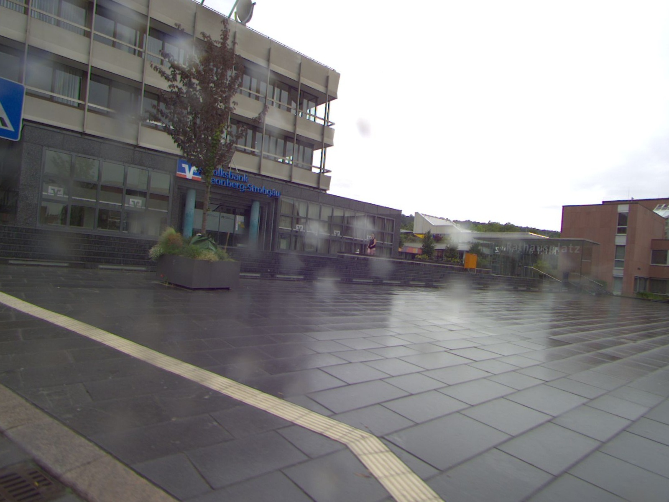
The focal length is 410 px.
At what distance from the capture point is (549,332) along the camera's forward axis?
390 inches

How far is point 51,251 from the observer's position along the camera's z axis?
39.1 feet

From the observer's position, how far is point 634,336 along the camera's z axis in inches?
438

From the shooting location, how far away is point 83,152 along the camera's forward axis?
702 inches

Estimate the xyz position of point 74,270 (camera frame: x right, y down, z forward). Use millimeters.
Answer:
(-7000, 510, 11310)

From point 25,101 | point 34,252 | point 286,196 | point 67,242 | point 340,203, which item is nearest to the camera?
point 25,101

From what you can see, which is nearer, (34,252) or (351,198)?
(34,252)

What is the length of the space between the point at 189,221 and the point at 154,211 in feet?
6.08

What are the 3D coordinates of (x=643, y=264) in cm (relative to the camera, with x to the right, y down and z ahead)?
(3380, 138, 4410)

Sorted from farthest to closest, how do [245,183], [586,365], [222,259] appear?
[245,183], [222,259], [586,365]

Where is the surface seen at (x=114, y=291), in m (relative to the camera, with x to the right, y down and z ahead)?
(-4.57, 0.82, 8.70)

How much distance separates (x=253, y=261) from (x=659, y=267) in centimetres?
4909

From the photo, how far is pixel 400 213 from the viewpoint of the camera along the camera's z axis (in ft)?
102

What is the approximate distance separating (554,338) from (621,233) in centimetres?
4260

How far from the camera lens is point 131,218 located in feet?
64.3

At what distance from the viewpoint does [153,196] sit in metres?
22.9

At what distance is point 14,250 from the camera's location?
1139 centimetres

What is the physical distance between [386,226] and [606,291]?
2750cm

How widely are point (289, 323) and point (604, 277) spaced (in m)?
47.2

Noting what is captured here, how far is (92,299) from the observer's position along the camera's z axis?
7634 mm

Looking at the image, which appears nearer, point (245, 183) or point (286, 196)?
point (245, 183)

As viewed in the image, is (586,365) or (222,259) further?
(222,259)

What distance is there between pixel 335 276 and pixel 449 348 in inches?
455
